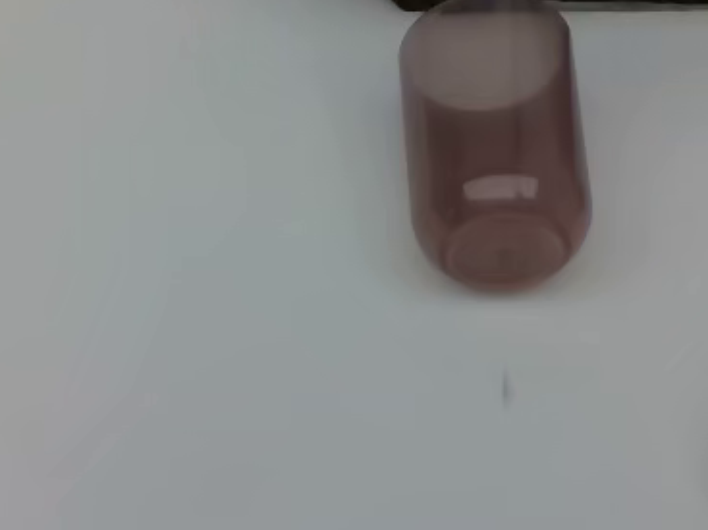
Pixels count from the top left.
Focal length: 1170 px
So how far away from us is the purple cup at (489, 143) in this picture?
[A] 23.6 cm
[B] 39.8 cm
[B] 39.8 cm
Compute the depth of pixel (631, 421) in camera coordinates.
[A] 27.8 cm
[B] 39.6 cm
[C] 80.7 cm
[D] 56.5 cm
[B] 39.6 cm
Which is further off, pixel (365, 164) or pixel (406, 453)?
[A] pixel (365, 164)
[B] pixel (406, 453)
[A] pixel (365, 164)
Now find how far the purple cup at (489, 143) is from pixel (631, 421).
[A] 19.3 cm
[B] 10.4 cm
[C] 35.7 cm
[B] 10.4 cm
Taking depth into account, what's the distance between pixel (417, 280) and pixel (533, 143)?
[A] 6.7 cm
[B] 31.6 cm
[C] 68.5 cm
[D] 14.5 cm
[A] 6.7 cm
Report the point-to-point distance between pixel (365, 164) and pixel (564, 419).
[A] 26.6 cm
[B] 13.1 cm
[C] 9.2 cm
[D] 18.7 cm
[B] 13.1 cm
